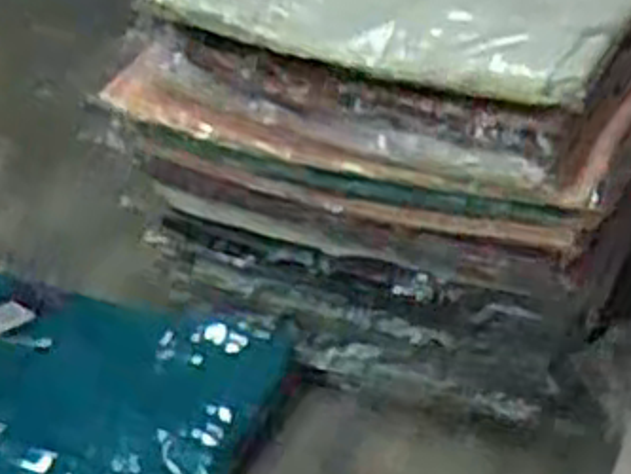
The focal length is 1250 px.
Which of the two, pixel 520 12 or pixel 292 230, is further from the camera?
pixel 292 230

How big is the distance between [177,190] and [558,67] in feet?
0.934

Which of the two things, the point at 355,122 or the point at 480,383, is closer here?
the point at 355,122

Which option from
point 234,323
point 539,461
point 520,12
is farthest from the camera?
point 234,323

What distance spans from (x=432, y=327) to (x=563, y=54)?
0.211 meters

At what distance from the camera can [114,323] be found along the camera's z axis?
2.866 feet

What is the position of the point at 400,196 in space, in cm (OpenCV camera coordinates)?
(5.2, -2.4, 75.1)

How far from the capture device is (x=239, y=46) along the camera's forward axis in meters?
0.745

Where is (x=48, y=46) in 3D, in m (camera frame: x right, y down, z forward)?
(-0.251, -0.180, 1.267)

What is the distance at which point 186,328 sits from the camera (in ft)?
2.810

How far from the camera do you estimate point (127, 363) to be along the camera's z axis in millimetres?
851

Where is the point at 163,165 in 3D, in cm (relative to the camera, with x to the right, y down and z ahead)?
(-9.5, -4.5, 83.4)

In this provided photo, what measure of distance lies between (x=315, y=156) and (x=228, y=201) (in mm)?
89

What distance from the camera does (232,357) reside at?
844 millimetres

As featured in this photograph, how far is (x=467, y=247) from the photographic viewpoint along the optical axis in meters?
0.752

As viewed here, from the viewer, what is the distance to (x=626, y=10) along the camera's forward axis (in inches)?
27.53

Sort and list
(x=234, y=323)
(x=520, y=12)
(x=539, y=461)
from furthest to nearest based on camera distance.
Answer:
1. (x=234, y=323)
2. (x=539, y=461)
3. (x=520, y=12)

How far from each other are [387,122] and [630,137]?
7.02 inches

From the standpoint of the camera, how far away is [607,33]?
2.227ft

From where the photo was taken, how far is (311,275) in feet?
2.726

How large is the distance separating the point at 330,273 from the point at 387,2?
18.5 centimetres

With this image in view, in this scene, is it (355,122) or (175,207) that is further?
(175,207)

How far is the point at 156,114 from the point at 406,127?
0.179m
